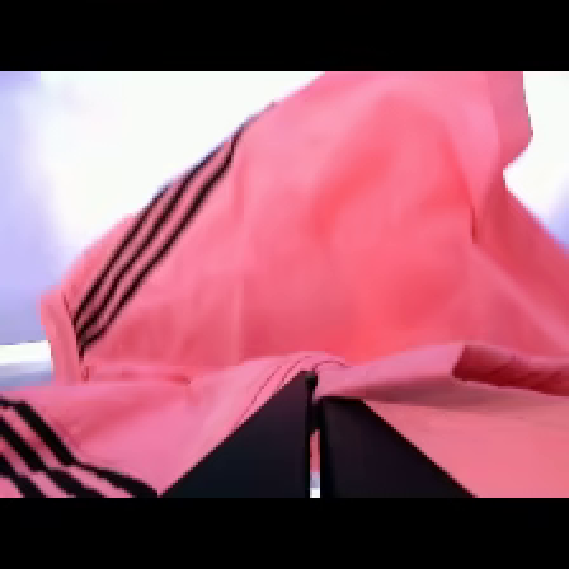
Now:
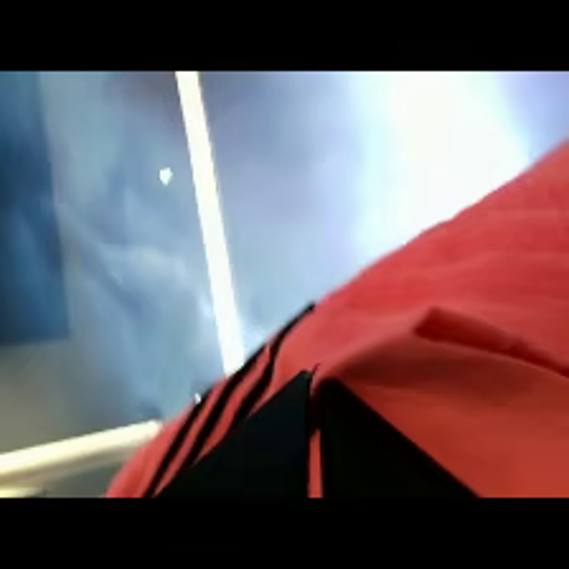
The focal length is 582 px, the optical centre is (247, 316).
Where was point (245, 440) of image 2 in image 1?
on the gripper
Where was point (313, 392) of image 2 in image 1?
on the gripper
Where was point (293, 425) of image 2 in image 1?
on the gripper
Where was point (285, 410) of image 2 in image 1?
on the gripper
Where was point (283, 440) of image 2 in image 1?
on the gripper
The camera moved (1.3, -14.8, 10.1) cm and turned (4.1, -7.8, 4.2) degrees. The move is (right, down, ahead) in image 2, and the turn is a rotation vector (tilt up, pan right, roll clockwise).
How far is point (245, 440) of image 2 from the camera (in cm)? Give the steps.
In image 1: it moves with the camera, so can't triangulate
Depth by eye ≈ 12.0 cm
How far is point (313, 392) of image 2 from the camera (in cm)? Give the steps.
In image 1: it moves with the camera, so can't triangulate
Depth by eye ≈ 15.1 cm
